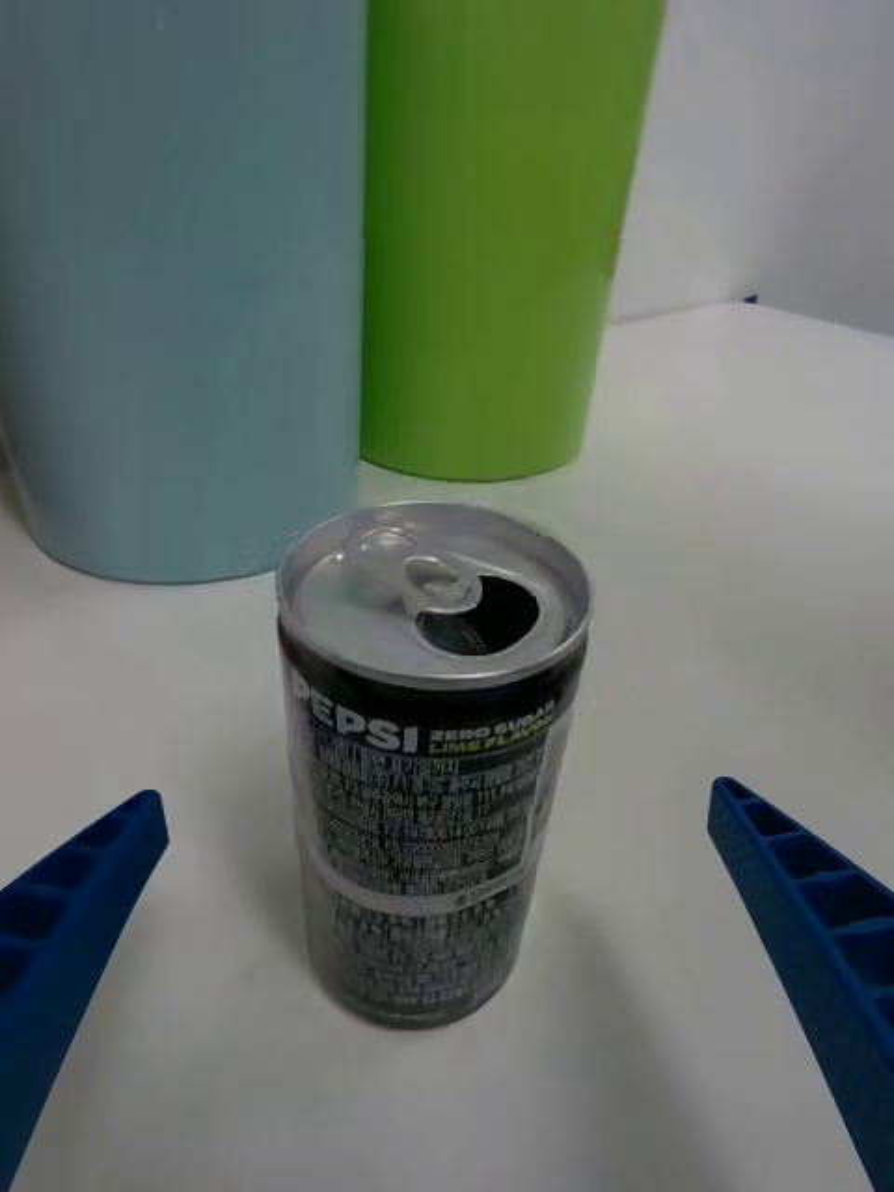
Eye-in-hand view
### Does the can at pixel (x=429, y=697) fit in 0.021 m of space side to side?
no

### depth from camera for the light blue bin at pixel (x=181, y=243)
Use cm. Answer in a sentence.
Measured from the camera, the light blue bin at pixel (x=181, y=243) is 22.5 cm away.

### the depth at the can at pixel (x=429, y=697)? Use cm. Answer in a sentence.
Looking through the camera, the can at pixel (x=429, y=697) is about 10.4 cm away.

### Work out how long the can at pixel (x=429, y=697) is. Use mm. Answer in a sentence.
From one end to the other, the can at pixel (x=429, y=697) is roughly 111 mm.

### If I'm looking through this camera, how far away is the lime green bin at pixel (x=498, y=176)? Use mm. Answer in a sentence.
The lime green bin at pixel (x=498, y=176) has a depth from the camera of 303 mm.

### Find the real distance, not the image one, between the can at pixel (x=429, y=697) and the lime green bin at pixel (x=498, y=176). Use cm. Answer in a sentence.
The real-world distance between the can at pixel (x=429, y=697) and the lime green bin at pixel (x=498, y=176) is approximately 27.6 cm.

